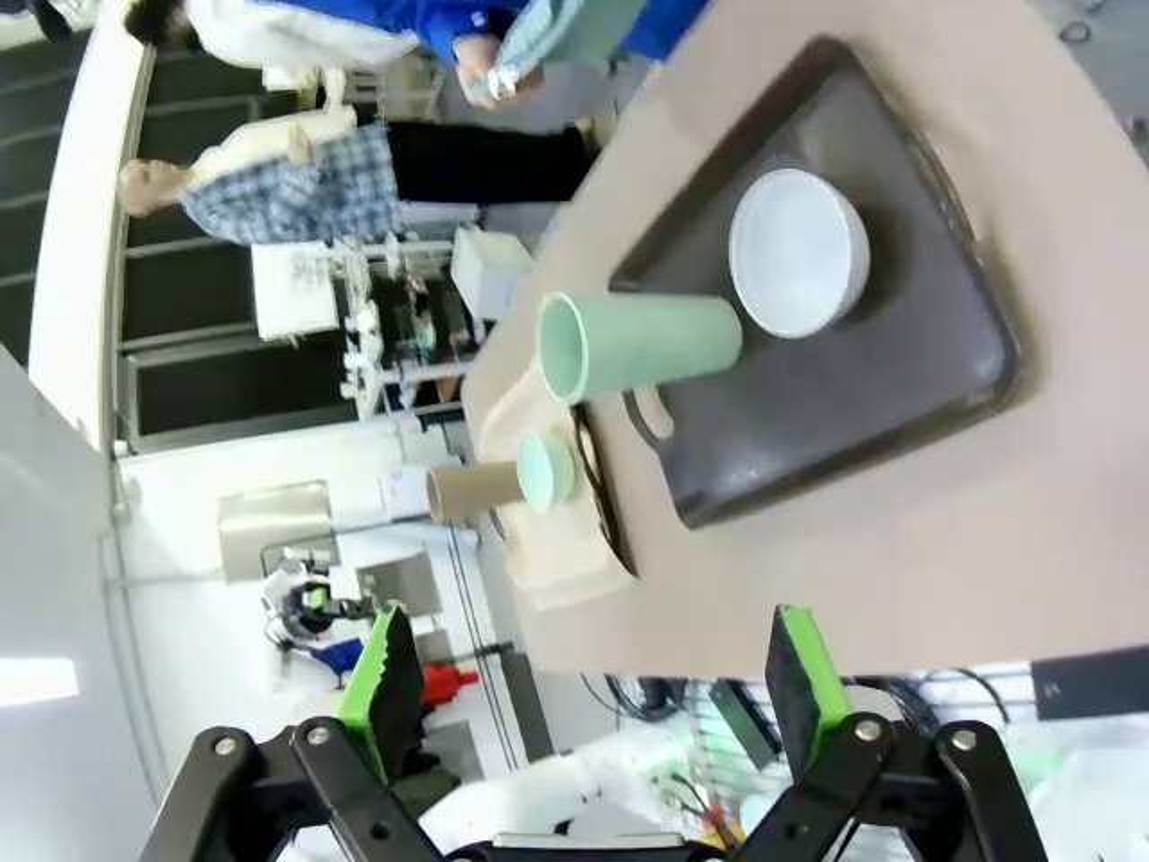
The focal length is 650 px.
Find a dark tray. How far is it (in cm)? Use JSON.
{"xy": [920, 363], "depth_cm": 39.4}
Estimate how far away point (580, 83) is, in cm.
233.0
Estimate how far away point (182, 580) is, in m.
3.987
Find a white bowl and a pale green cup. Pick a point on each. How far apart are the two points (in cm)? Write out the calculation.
White bowl: pixel (799, 246), depth ≈ 45.6 cm
Pale green cup: pixel (604, 342), depth ≈ 47.0 cm
Gap across the image ≈ 16.5 cm
Depth gap = 47.0 − 45.6 = 1.4 cm
Distance = √(gap across the image² + depth gap²) = √(16.5² + 1.4²) = 16.6 cm
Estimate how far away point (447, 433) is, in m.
4.773
